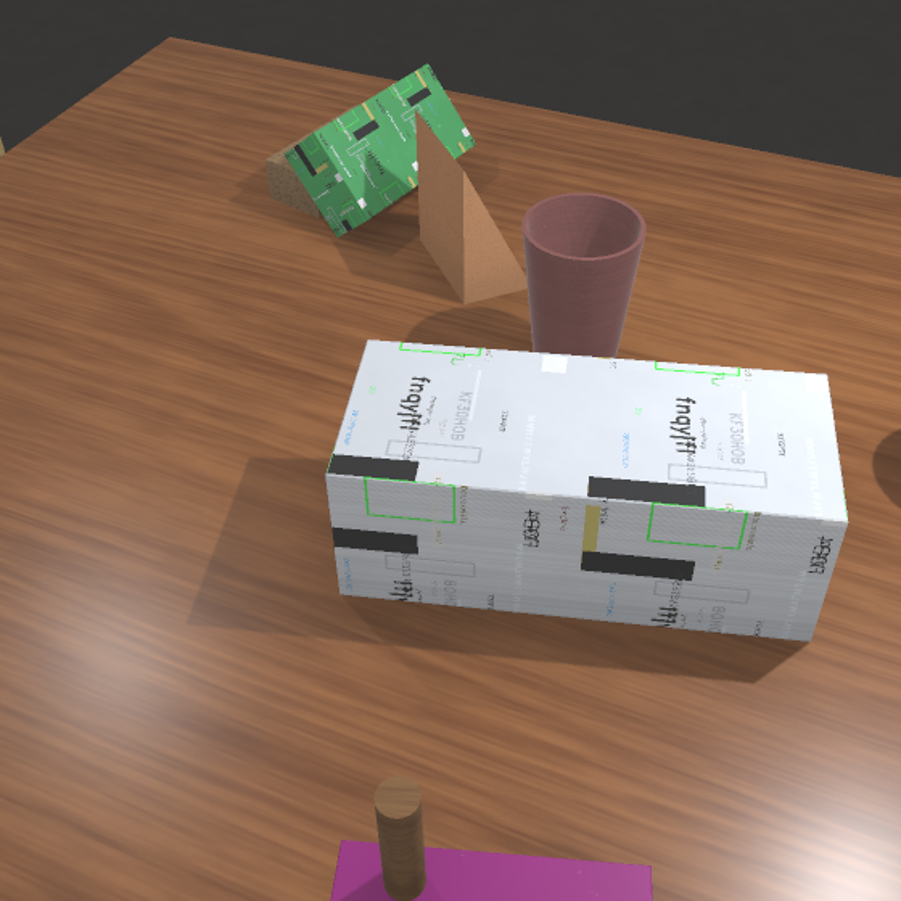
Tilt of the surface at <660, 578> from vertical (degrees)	0 deg
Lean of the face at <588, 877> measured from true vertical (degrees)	90 deg
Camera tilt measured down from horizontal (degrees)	43 deg
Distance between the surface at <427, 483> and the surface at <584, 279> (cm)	19.3 cm
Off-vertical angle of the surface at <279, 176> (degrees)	1 deg
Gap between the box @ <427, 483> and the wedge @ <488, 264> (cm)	16.8 cm
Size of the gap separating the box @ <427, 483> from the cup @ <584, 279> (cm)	6.9 cm
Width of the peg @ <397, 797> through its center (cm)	1.8 cm
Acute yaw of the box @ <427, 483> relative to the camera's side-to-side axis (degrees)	8 deg
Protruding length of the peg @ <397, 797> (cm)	6.5 cm
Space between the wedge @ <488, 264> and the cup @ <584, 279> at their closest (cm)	6.4 cm
